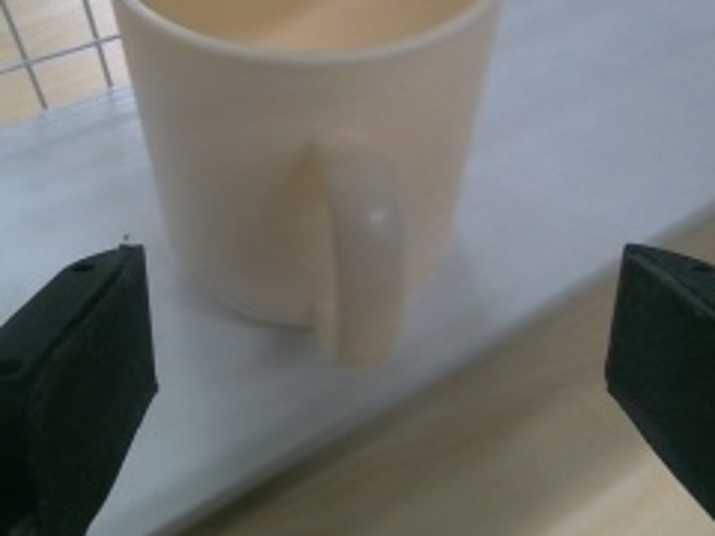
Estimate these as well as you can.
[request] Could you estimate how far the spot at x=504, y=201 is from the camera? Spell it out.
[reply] Twenty-two centimetres.
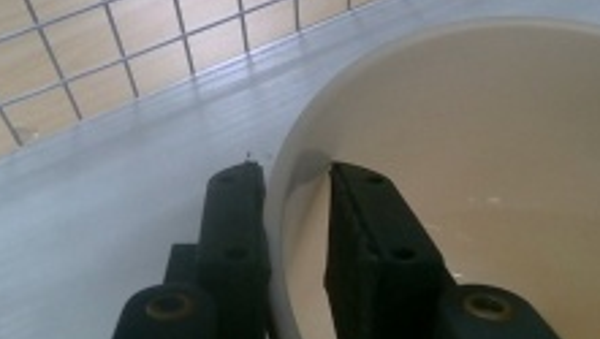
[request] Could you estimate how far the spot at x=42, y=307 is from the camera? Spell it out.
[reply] Eighteen centimetres.
